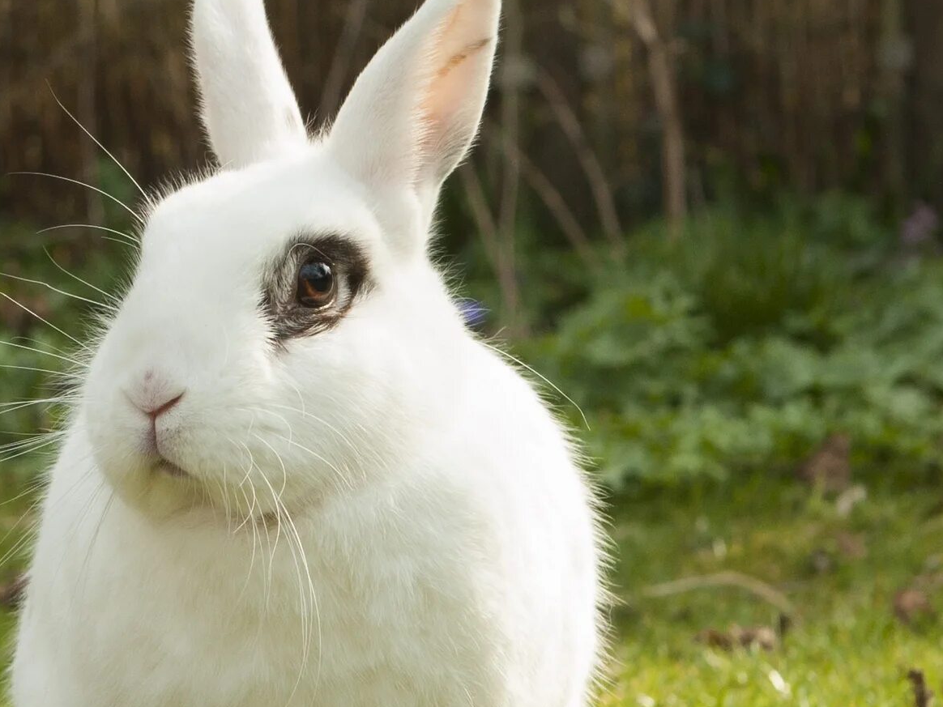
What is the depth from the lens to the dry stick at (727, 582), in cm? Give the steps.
Edge pixels: (639, 590), (793, 607)
True size parallel to the image plane ≈ 31.2 cm
Size in the image = √((793 - 639)² + (607 - 590)²) = 155 px
Focal length ≈ 2150 px
Depth = focal length · true size / size in the image = 2150 · 31.2 / 155 = 432.8 cm
